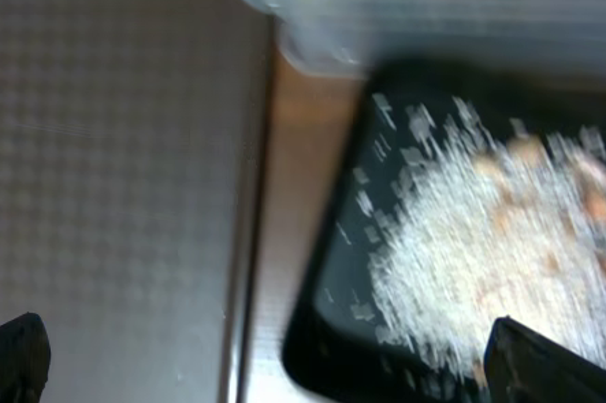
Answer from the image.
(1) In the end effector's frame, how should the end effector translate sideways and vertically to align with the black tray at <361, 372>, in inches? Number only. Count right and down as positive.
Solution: +2.4, +5.5
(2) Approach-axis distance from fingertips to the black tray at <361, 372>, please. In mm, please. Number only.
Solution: 128
